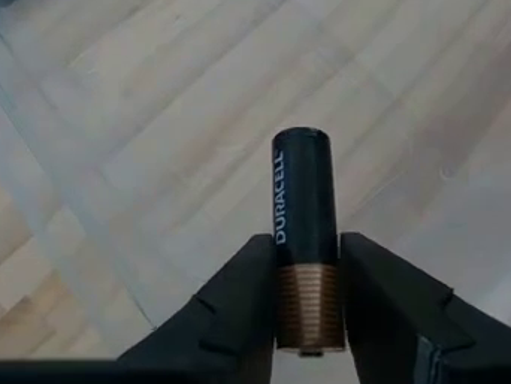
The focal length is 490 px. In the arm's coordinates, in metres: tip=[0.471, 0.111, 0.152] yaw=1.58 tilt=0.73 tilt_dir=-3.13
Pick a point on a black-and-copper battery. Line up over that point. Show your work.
Black-and-copper battery: pixel (305, 242)
Spot straight below the gripper: (300, 257)
Gap right in the image: about 0.000 m
Gap up in the image: about 0.000 m
Image right, in the arm's axes = (cos(yaw), sin(yaw)) = (cos(1.58), sin(1.58)) = (-0.009, 1.000)
Image up, in the arm's axes = (-sin(yaw), cos(yaw)) = (-1.000, -0.009)
Move = gap right * image right + gap up * image up = 0.000 * (-0.009, 1.000) + 0.000 * (-1.000, -0.009) = (0.000, 0.000) m
Goal = tip + move = (0.471, 0.111) + (0.000, 0.000) = (0.471, 0.111) m
Length of the move = sqrt(0.000^2 + 0.000^2) = 0.000 m
Already lined up (within 0.02 m)? 0.000 < 0.02, so yes
